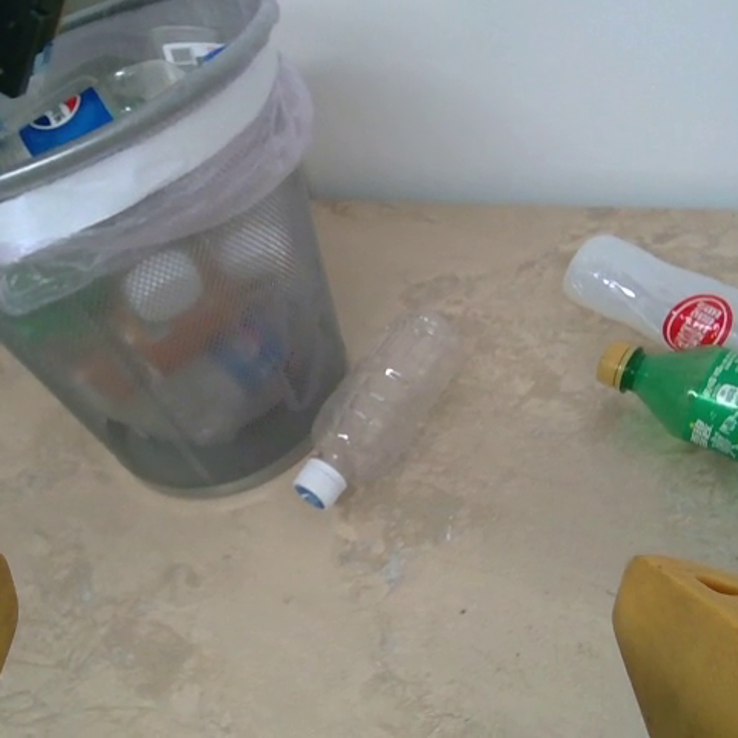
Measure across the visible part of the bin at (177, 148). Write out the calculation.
True size ≈ 22.9 cm
Edges: (20, 359), (288, 67)
Size in pixels = √((288 - 20)² + (359 - 67)²) = 396 px
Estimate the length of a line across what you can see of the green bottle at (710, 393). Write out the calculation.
True size ≈ 5.9 cm
Edges: (695, 443), (724, 347)
Size in pixels = √((724 - 695)² + (443 - 347)²) = 100 px
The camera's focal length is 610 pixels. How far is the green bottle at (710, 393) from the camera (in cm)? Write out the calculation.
Depth = focal length × true size / size in pixels = 610 × 5.9 / 100 = 36.0 cm
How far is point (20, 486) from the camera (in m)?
0.530
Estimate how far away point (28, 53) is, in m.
0.282
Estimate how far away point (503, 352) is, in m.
0.480
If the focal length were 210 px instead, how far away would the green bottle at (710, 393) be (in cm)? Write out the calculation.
Depth = focal length × true size / size in pixels = 210 × 5.9 / 100 = 12.4 cm
